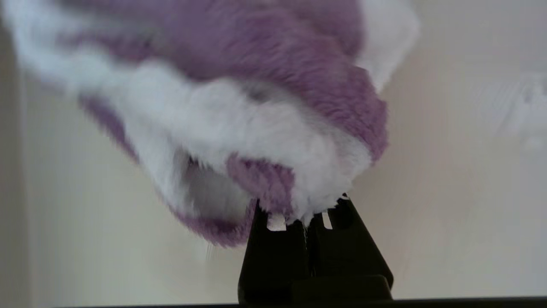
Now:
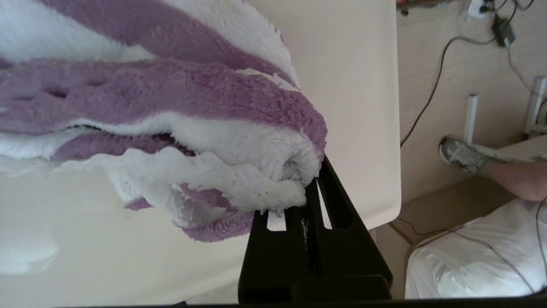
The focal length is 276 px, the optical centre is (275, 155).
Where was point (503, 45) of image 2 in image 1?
out of view
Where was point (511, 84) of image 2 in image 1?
out of view
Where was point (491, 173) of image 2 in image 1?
out of view
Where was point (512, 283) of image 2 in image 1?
out of view
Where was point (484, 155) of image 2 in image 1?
out of view
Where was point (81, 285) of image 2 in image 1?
out of view
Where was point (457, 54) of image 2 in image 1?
out of view
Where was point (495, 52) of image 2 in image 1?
out of view
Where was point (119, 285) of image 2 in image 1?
out of view
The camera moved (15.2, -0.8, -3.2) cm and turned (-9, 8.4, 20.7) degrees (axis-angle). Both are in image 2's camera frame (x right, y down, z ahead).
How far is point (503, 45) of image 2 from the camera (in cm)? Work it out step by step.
Same point in image 1: out of view, so can't triangulate
Estimated depth ≈ 123.0 cm
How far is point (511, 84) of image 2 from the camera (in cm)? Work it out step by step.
Same point in image 1: out of view, so can't triangulate
Estimated depth ≈ 133.9 cm
